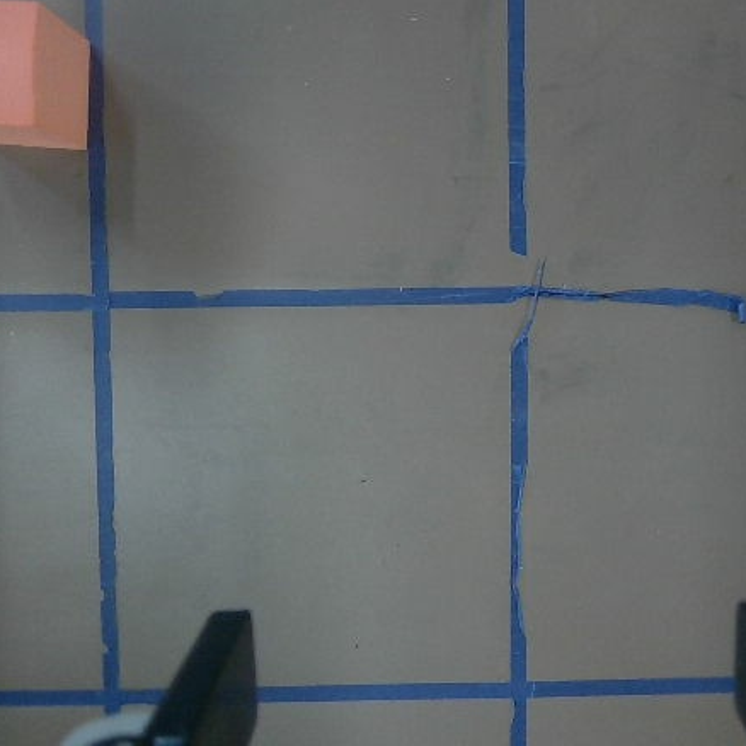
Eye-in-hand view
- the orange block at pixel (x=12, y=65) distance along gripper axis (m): 0.250
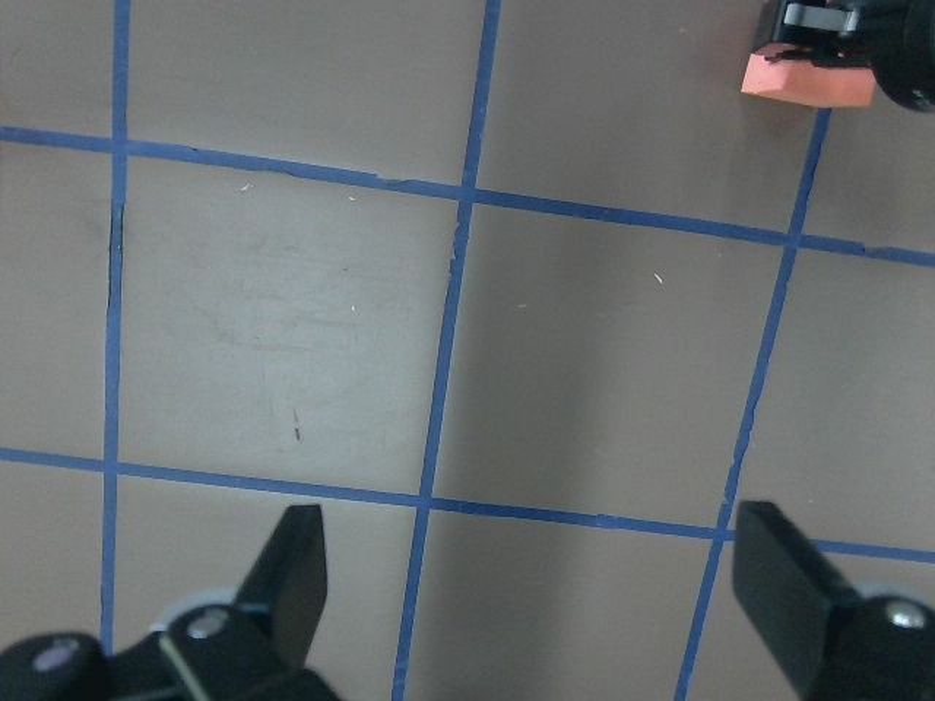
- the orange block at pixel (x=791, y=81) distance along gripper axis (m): 0.301
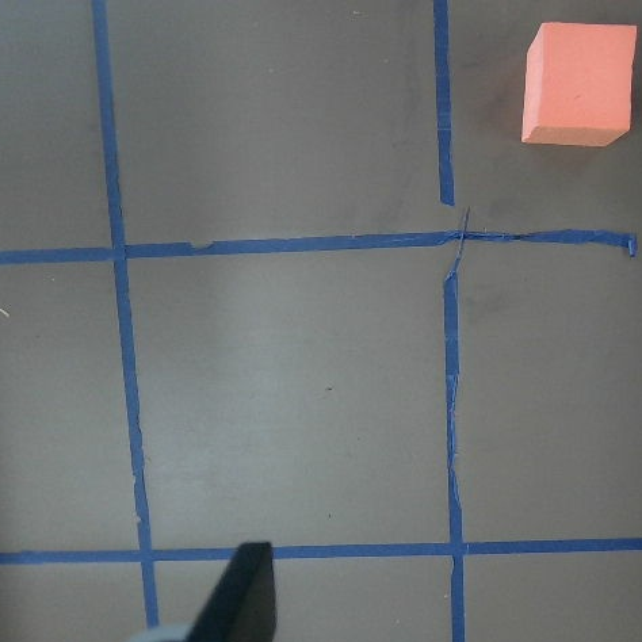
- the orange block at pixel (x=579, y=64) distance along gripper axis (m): 0.249
